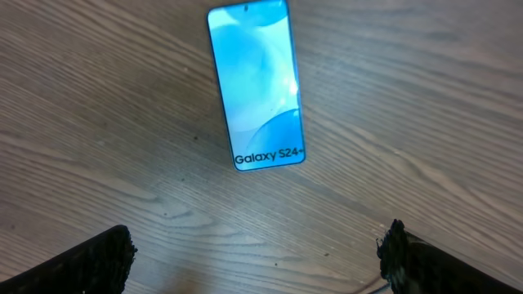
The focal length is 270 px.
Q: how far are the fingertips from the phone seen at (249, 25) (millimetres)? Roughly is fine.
approx. 202 millimetres

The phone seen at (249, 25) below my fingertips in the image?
no

